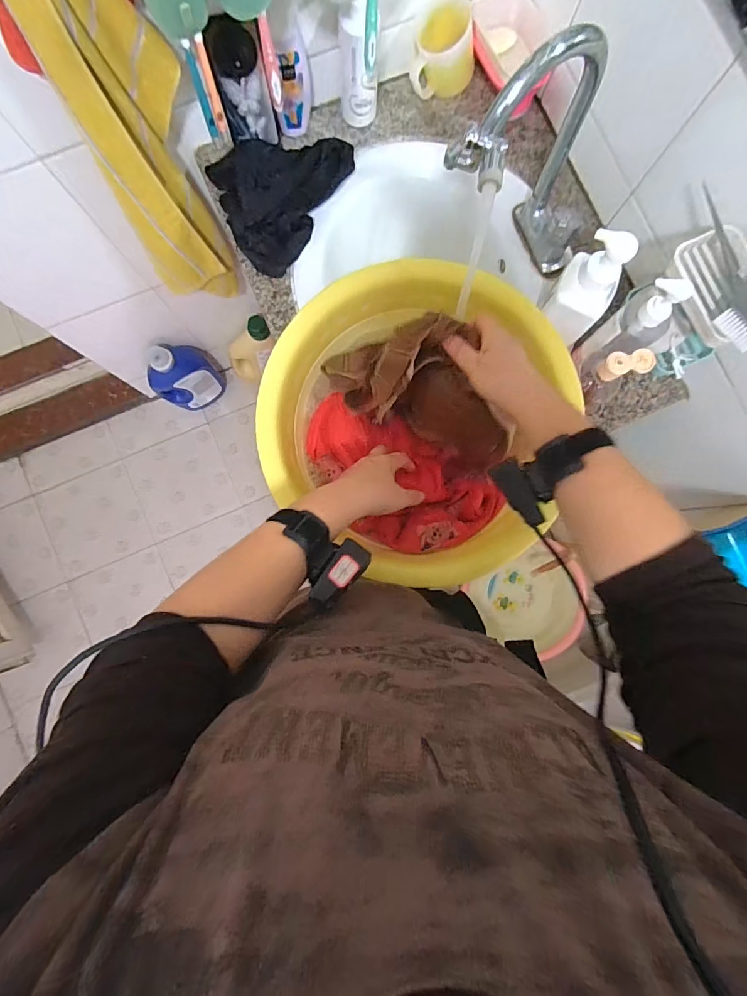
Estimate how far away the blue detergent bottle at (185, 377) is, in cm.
127.0
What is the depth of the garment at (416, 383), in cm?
52.3
